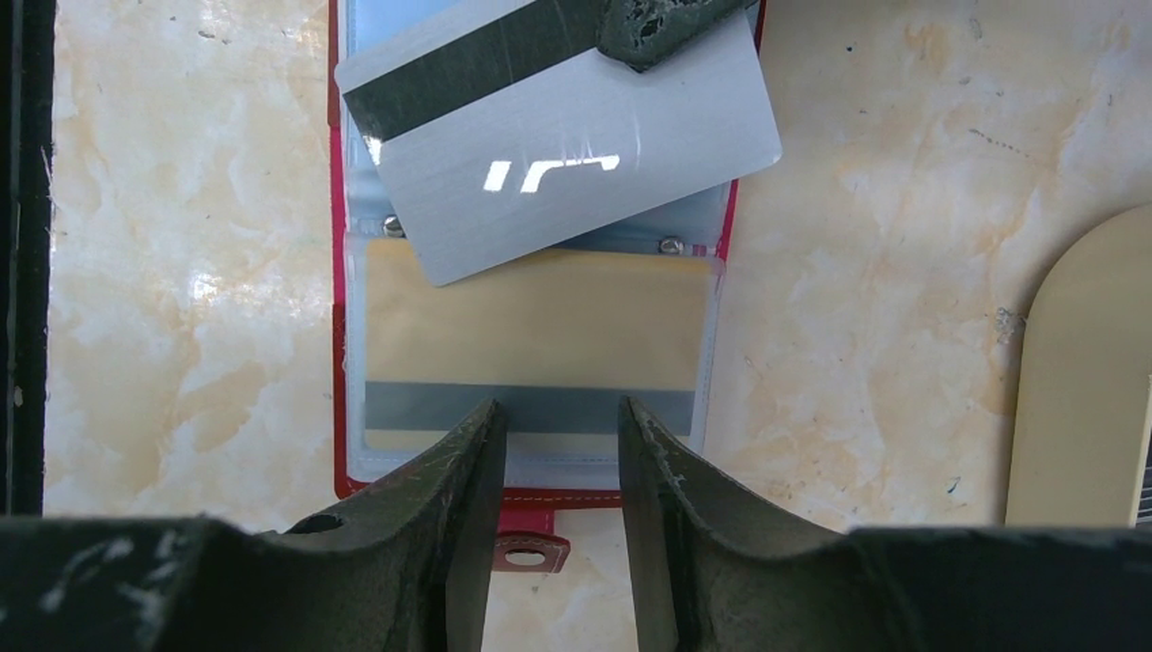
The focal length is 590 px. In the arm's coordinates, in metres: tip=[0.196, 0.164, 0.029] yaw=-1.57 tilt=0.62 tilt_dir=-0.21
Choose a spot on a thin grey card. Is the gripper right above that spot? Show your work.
Thin grey card: pixel (571, 150)
Where the gripper would land: (558, 404)
Gap right in the picture ≈ 0.002 m
Gap up in the picture ≈ 0.063 m
Picture right, in the arm's axes = (cos(yaw), sin(yaw)) = (cos(-1.57), sin(-1.57)) = (0.001, -1.000)
Picture up, in the arm's axes = (-sin(yaw), cos(yaw)) = (1.000, 0.001)
Move = gap right * picture right + gap up * picture up = 0.002 * (0.001, -1.000) + 0.063 * (1.000, 0.001) = (0.063, -0.002) m
Goal = tip + move = (0.196, 0.164) + (0.063, -0.002) = (0.259, 0.162) m
Length of the move = sqrt(0.063^2 + (-0.002)^2) = 0.063 m
Lined up (within 0.02 m)? 0.063 >= 0.02, so no
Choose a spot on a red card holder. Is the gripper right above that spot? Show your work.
Red card holder: pixel (560, 499)
Where the gripper would land: (558, 404)
Gap right in the picture ≈ 0.002 m
Gap up in the picture ≈ -0.032 m
Picture right, in the arm's axes = (cos(yaw), sin(yaw)) = (cos(-1.57), sin(-1.57)) = (0.001, -1.000)
Picture up, in the arm's axes = (-sin(yaw), cos(yaw)) = (1.000, 0.001)
Move = gap right * picture right + gap up * picture up = 0.002 * (0.001, -1.000) + (-0.032) * (1.000, 0.001) = (-0.032, -0.002) m
Goal = tip + move = (0.196, 0.164) + (-0.032, -0.002) = (0.164, 0.162) m
Length of the move = sqrt((-0.032)^2 + (-0.002)^2) = 0.032 m
Lined up (within 0.02 m)? 0.032 >= 0.02, so no
